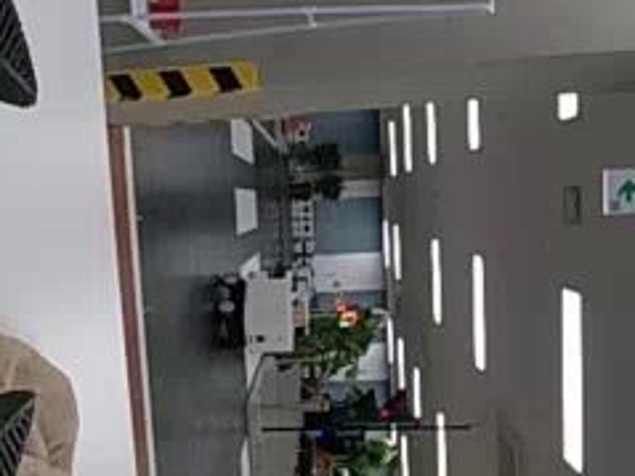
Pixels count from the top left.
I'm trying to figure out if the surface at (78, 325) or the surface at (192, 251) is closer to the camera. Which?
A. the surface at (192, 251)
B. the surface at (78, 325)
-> B
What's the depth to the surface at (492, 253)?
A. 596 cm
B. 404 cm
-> A
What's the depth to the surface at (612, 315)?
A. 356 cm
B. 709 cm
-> A
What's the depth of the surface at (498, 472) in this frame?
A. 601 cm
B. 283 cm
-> A
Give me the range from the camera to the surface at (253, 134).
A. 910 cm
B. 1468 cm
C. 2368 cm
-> A
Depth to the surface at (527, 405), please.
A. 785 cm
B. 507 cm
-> B
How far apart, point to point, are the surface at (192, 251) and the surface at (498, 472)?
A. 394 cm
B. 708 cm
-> A
